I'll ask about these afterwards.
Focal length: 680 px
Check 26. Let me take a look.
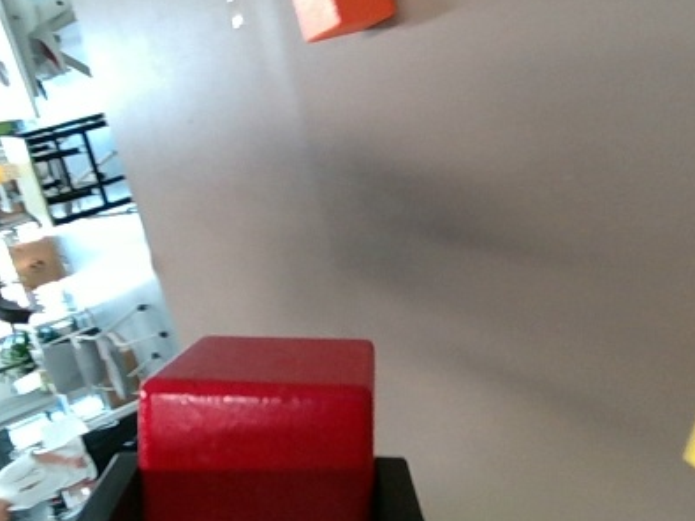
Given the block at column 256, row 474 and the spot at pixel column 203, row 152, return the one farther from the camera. It would be the spot at pixel column 203, row 152.
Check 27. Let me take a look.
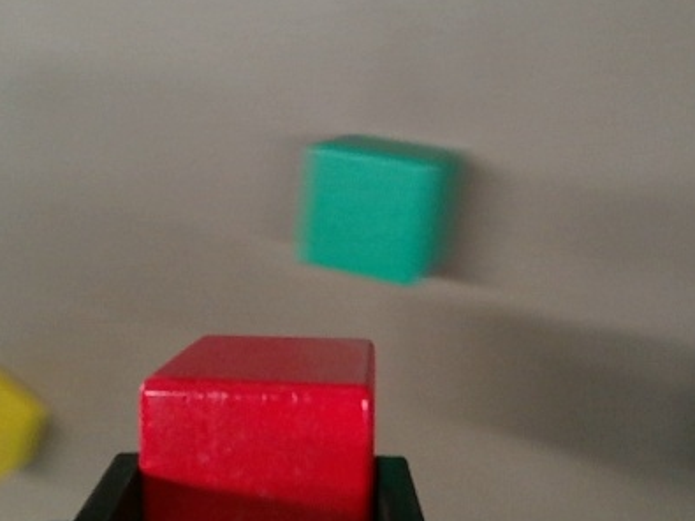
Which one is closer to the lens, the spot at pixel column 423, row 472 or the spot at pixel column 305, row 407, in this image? The spot at pixel column 305, row 407 is nearer the lens.
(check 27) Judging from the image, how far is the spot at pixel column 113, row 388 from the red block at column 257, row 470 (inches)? Close to 10.5 inches.
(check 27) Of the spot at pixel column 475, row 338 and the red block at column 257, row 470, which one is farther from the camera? Farther: the spot at pixel column 475, row 338
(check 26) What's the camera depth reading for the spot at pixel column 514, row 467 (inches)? I'd say 21.3 inches.
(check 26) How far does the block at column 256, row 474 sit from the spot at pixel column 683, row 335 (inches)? Somewhere around 11.7 inches.
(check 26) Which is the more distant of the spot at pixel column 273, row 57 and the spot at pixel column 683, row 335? My answer is the spot at pixel column 273, row 57.
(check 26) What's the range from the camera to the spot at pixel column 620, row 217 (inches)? The spot at pixel column 620, row 217 sits about 14.8 inches away.
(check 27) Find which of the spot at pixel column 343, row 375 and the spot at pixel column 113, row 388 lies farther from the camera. That's the spot at pixel column 113, row 388.
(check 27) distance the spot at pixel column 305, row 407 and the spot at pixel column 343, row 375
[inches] Looks like 0.5 inches.
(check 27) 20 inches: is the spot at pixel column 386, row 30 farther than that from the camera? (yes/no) No.
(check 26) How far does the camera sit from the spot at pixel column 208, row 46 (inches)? Looks like 29.7 inches.
